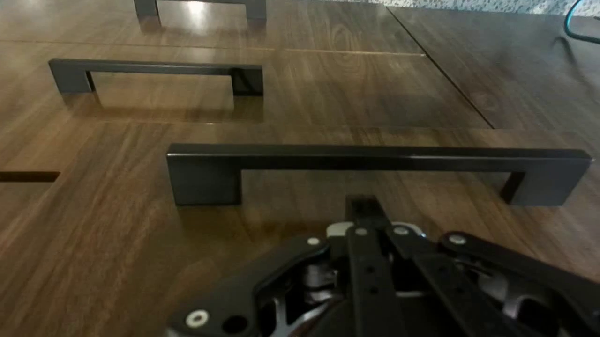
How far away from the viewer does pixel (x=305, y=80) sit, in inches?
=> 17.2 inches from the camera.
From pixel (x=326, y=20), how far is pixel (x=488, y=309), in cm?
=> Just about 64.1 centimetres.
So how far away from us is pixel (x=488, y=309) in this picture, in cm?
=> I'd estimate 7.8 centimetres.
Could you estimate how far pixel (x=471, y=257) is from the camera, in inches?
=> It's roughly 4.4 inches from the lens.
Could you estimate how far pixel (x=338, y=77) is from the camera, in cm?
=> I'd say 44.7 centimetres.
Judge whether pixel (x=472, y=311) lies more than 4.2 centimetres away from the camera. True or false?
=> true
